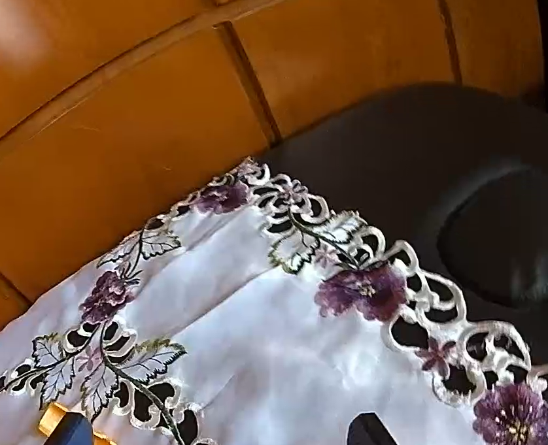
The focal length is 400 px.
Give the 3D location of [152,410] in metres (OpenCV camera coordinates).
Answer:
(-0.080, 0.123, 0.237)

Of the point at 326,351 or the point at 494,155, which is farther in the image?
the point at 494,155

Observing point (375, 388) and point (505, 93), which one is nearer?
point (375, 388)

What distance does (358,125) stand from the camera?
0.434 metres

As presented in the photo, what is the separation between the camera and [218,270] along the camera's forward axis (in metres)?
0.319

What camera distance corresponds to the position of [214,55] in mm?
433

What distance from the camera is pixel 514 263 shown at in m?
0.242

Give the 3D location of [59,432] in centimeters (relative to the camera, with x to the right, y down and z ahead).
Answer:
(-5.6, 5.4, 8.5)

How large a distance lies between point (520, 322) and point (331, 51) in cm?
41.1

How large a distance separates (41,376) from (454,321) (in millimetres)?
330

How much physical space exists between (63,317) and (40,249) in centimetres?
12.0

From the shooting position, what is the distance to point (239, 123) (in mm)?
482

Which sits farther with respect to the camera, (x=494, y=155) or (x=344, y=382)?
(x=494, y=155)

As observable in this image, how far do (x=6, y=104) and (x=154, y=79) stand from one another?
6.29 inches

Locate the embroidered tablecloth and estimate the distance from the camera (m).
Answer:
(294, 374), 0.228 m

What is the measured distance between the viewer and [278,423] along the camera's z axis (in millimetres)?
206

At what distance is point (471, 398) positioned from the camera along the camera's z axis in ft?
0.594

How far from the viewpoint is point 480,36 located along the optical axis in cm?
62.1
